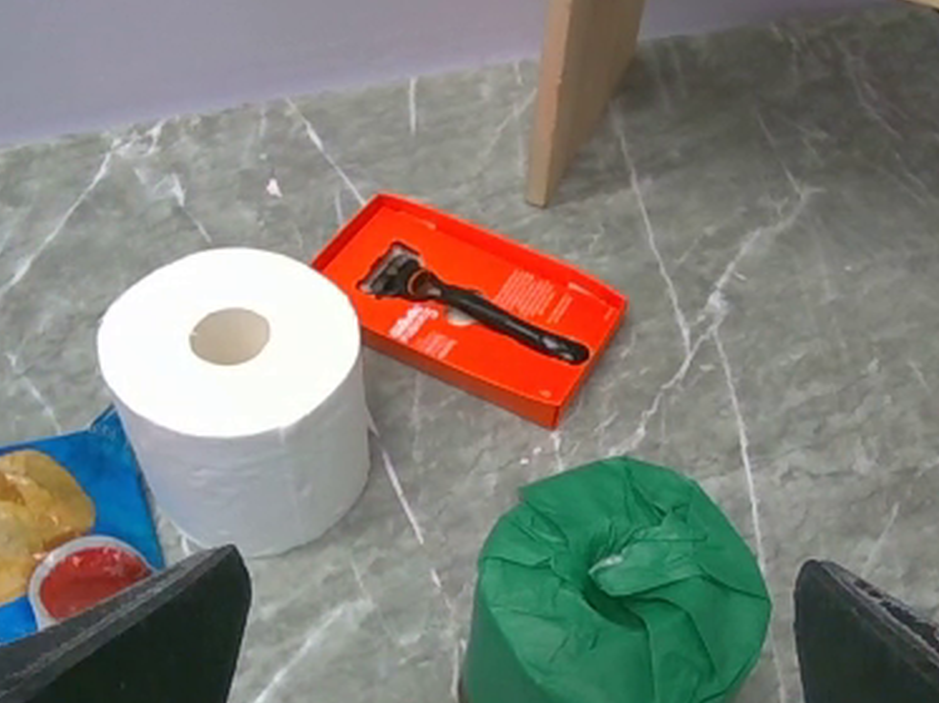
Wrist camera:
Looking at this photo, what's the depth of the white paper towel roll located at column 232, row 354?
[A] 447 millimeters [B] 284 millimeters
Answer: [A]
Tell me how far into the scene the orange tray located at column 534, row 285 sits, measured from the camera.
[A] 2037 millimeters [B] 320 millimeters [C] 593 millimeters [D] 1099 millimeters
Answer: [C]
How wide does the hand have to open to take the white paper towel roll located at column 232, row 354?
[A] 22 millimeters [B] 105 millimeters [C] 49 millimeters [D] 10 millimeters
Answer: [B]
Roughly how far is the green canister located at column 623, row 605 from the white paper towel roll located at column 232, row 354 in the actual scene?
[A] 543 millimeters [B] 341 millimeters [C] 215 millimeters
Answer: [C]
